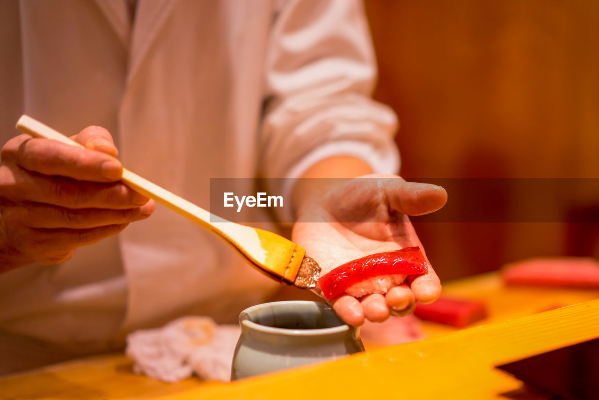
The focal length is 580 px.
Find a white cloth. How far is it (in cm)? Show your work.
Location: (185, 349)
Edge pixels: (126, 354), (234, 346)
Size in the image = √((234 − 126)² + (354 − 346)²) = 108 px
True size ≈ 9.7 cm
Depth = focal length × true size ÷ size in the image = 580 × 9.7 ÷ 108 = 52.1 cm
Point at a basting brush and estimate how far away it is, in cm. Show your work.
Location: (237, 235)
Edge pixels: (19, 120), (316, 278)
Size in the image = √((316 − 19)² + (278 − 120)²) = 336 px
True size ≈ 20.6 cm
Depth = focal length × true size ÷ size in the image = 580 × 20.6 ÷ 336 = 35.6 cm
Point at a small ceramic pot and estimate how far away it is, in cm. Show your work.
Location: (290, 337)
Edge pixels: (237, 344), (355, 328)
Size in the image = √((355 − 237)² + (344 − 328)²) = 119 px
True size ≈ 6.6 cm
Depth = focal length × true size ÷ size in the image = 580 × 6.6 ÷ 119 = 32.2 cm
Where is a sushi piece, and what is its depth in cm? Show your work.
Location: (373, 273)
Edge pixels: (320, 288), (423, 258)
Size in the image = √((423 − 320)² + (288 − 258)²) = 107 px
True size ≈ 6.7 cm
Depth = focal length × true size ÷ size in the image = 580 × 6.7 ÷ 107 = 36.3 cm
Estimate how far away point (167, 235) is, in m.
0.60
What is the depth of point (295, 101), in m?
0.61
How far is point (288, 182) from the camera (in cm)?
59.7
